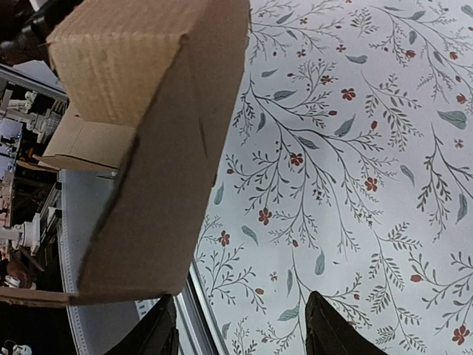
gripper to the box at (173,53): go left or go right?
Left
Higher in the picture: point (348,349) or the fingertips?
The fingertips
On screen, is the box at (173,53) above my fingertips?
Yes
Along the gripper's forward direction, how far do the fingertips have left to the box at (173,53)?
1.1 cm
